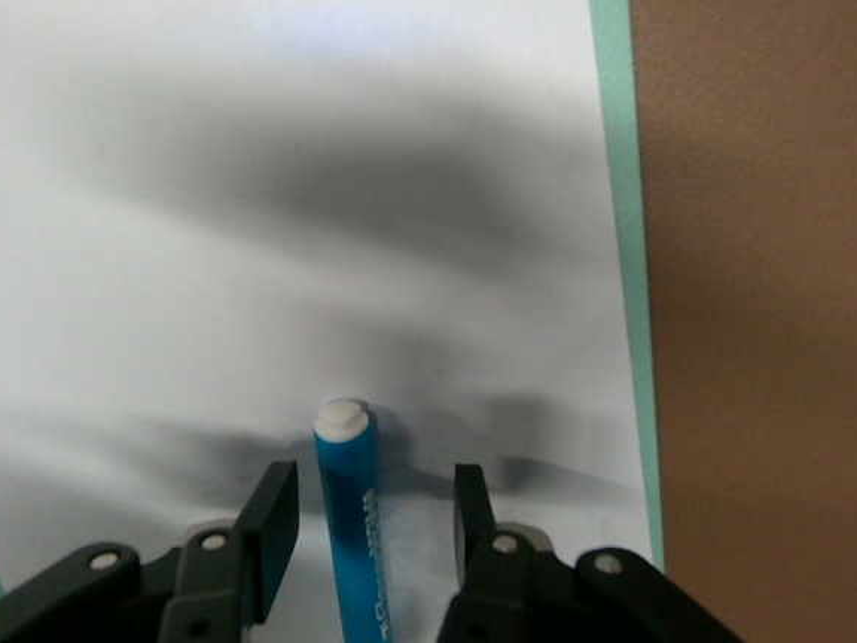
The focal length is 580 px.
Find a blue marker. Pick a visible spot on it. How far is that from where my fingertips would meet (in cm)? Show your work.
Where the fingertips would meet: at (379, 498), depth ≈ 16.4 cm
Blue marker: at (347, 500), depth ≈ 15.9 cm
Forward = object depth - fingertip depth = 15.9 - 16.4 = -0.5 cm
Right of the fingertips ≈ -0.9 cm
Down from the fingertips ≈ -0.1 cm
Distance = √(forward² + right² + down²) = √((-0.5)² + (-0.9)² + (-0.1)²) = 1.0 cm
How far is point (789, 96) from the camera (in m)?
0.139
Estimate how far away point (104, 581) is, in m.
0.103
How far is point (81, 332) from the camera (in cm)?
16.0
